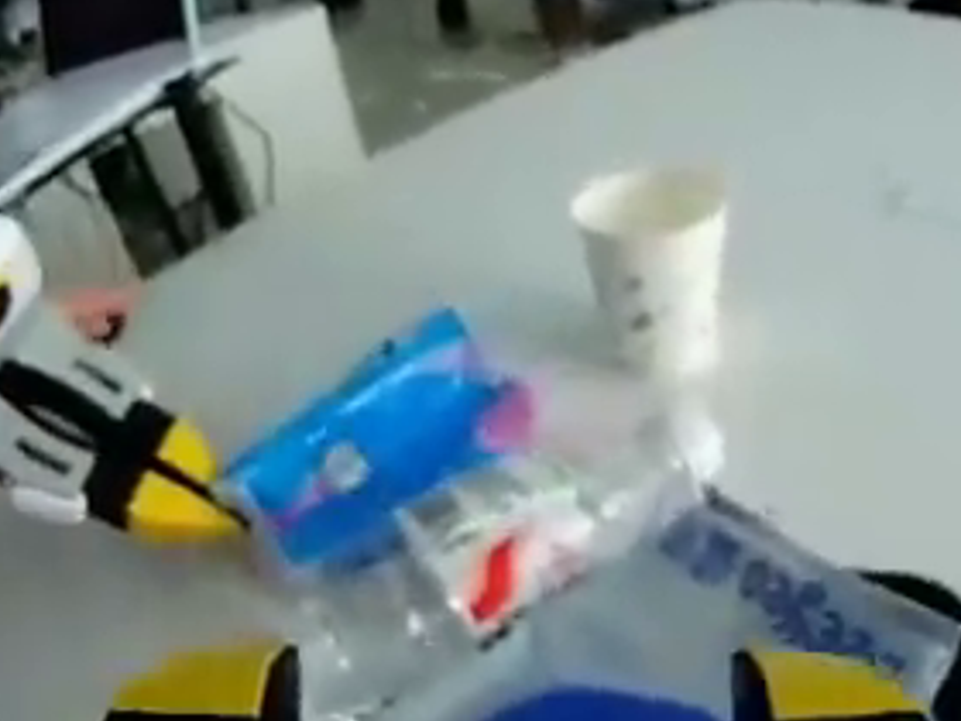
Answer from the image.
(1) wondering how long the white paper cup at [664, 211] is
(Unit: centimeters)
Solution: 9.9 centimeters
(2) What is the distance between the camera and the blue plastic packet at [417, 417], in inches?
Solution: 11.4 inches
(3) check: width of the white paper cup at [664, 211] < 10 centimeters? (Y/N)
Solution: Y
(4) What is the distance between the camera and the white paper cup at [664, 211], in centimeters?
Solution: 34.3 centimeters
